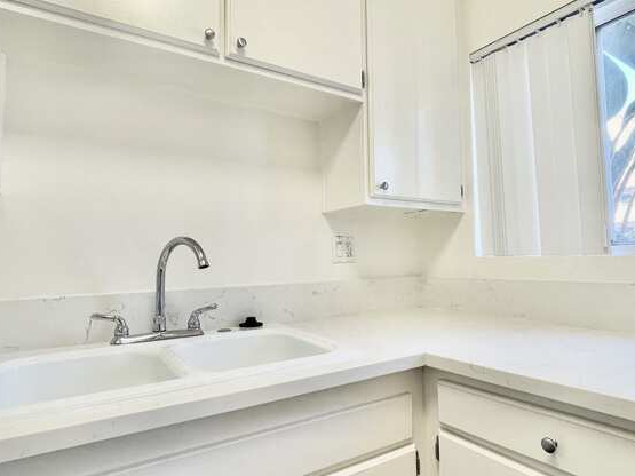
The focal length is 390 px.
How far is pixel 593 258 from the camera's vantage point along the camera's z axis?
124 cm

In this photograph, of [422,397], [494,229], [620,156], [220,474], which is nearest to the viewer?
[220,474]

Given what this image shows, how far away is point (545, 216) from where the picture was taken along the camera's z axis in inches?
54.0

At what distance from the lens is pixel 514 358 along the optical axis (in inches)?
34.9

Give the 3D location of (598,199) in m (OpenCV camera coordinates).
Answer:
(0.94, -0.13, 1.24)

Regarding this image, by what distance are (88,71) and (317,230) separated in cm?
92

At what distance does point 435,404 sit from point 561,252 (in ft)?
2.47

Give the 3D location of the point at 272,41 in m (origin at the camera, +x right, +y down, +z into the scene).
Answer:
(-0.13, -0.59, 1.17)

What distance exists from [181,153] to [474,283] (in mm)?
1247

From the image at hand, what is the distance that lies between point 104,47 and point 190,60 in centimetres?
21

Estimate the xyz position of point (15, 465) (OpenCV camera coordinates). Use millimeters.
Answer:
(-449, 339, 603)

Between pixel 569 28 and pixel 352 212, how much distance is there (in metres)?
1.00

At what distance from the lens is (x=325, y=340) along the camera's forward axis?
1108 millimetres

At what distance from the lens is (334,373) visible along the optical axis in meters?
0.83

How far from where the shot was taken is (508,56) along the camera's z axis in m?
1.50

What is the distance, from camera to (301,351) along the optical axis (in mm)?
1201

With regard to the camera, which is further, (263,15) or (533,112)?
(533,112)

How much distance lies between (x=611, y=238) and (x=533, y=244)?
0.24m

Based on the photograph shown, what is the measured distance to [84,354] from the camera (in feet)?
3.40

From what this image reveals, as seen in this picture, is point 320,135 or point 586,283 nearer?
point 586,283

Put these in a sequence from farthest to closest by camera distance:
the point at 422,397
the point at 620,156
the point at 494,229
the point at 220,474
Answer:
the point at 494,229, the point at 620,156, the point at 422,397, the point at 220,474

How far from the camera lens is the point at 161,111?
132 cm
